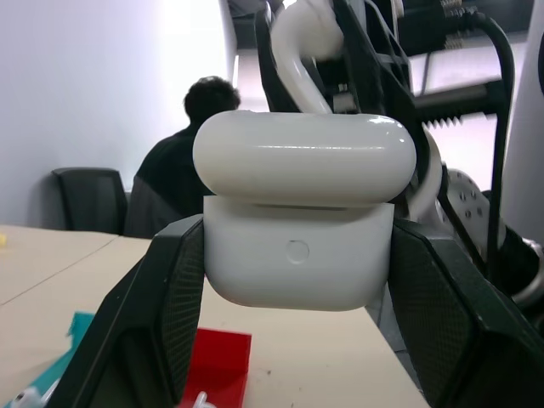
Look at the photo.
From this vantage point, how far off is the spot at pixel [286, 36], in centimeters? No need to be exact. Roughly 10 centimeters.
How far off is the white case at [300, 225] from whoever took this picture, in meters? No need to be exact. 0.09 meters, roughly.
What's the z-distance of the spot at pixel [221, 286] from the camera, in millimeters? Roughly 90 millimeters from the viewpoint.
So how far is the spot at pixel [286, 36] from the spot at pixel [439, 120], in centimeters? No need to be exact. It comes to 8 centimeters.
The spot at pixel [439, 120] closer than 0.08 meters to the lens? no
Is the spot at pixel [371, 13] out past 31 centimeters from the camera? no
